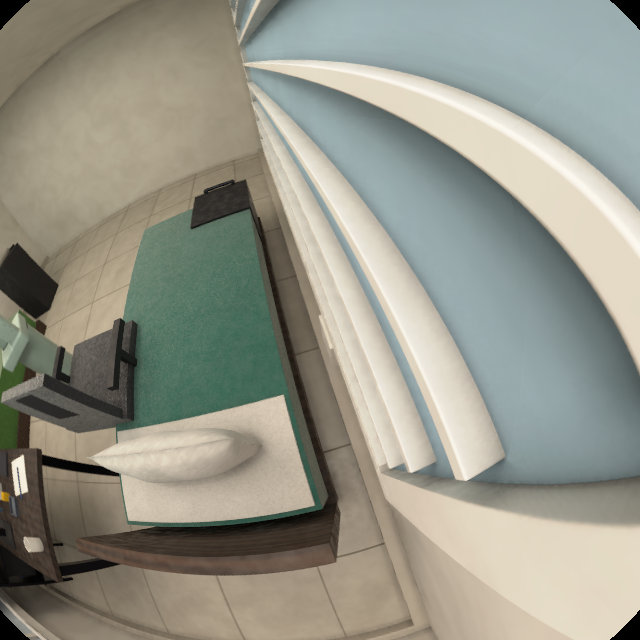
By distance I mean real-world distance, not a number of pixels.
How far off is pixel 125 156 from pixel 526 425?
14.265 feet

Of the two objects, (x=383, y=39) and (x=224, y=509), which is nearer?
(x=383, y=39)

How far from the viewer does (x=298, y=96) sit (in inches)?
11.78

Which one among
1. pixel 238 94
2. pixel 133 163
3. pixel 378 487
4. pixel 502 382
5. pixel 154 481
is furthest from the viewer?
pixel 133 163

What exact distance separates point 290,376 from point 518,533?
1.169 m

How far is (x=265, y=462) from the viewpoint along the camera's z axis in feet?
2.688

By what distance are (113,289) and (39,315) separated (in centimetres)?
177.1

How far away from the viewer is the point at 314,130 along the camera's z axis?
0.967 feet

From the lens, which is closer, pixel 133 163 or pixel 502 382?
pixel 502 382

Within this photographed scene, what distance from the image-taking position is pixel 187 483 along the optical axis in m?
0.779

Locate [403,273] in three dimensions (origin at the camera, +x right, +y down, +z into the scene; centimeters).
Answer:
(6.1, -3.4, 18.1)

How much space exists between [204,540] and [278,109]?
1.297m

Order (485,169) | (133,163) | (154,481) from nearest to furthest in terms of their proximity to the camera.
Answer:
1. (485,169)
2. (154,481)
3. (133,163)

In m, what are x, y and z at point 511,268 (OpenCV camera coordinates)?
(0.080, -0.021, 0.087)

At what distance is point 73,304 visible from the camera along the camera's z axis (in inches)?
81.50

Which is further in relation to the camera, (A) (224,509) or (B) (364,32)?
(A) (224,509)

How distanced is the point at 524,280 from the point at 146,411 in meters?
1.297

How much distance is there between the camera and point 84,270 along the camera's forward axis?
2.359 metres

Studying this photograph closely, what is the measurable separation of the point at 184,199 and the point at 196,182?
419 millimetres

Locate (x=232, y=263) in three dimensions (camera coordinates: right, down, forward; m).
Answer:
(-0.474, -0.306, 1.334)

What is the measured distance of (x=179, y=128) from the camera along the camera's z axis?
245.7 centimetres

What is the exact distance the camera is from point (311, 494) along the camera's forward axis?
0.751 m

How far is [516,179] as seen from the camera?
0.144 ft
